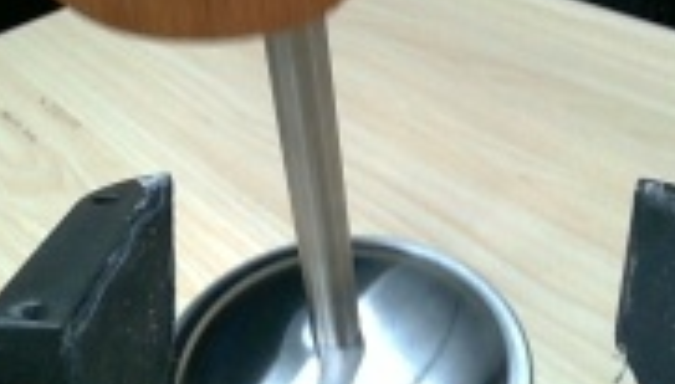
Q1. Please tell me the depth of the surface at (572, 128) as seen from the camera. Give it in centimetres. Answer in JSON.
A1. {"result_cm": 42.8}

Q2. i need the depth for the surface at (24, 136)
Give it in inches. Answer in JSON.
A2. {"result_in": 18.7}

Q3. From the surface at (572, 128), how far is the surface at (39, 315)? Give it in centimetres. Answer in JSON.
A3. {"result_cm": 39.2}

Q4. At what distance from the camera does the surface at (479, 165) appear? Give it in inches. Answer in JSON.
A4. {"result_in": 16.2}

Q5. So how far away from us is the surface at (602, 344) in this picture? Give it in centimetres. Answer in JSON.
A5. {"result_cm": 31.8}

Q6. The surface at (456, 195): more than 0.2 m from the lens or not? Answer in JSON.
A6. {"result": true}

